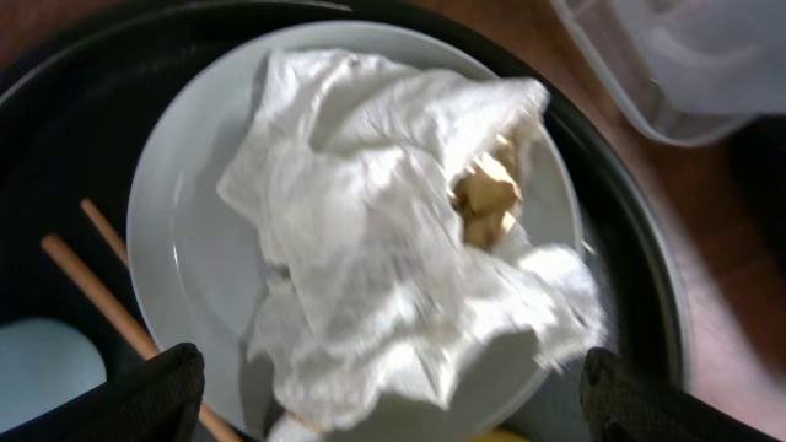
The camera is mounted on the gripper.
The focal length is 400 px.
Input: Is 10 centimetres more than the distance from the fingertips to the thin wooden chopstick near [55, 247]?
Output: no
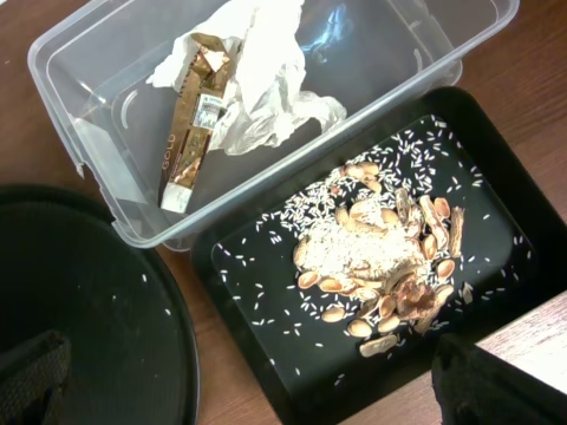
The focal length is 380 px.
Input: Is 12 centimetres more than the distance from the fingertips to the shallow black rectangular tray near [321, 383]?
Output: no
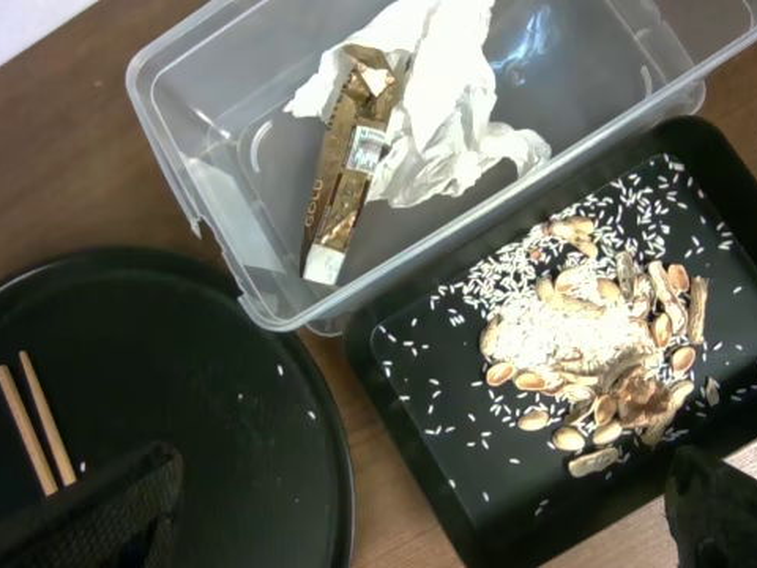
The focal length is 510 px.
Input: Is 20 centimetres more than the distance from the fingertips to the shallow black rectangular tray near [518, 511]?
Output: no
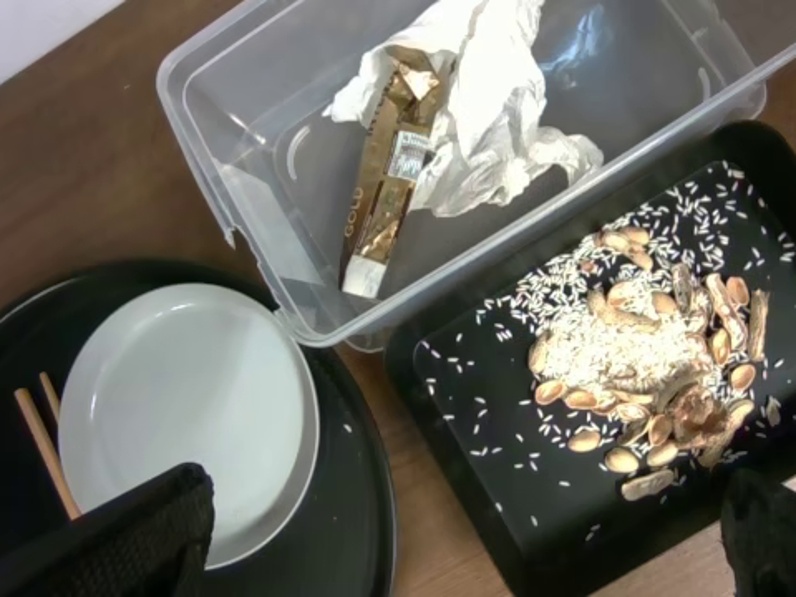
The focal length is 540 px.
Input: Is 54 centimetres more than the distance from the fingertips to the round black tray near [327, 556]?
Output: yes
